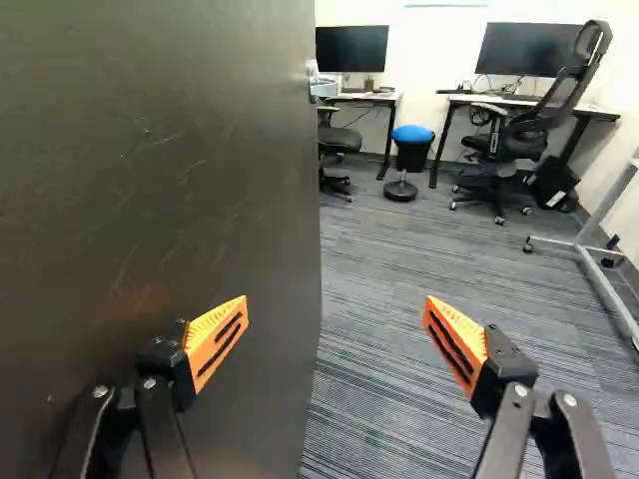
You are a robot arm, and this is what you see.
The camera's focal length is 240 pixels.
Operator: From where this photo was taken, how far away is pixel column 523, row 188, in m?
Robot: 2.38 metres
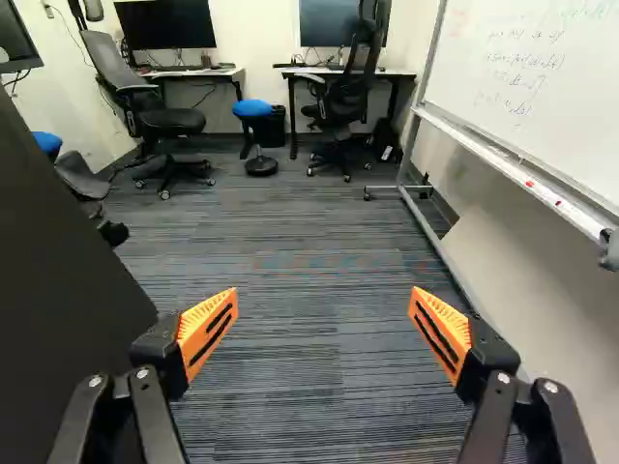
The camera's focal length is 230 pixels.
Operator: From where this photo was taken, how far away is pixel column 395, row 111, in m?
Robot: 2.60 metres
